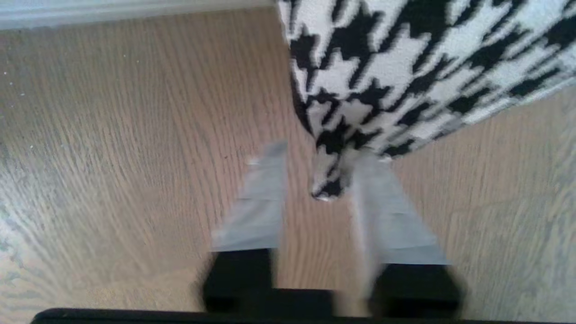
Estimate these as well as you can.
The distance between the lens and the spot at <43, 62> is twenty-two centimetres.
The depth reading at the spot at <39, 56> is twenty-two centimetres.
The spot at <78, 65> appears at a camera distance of twenty-three centimetres.
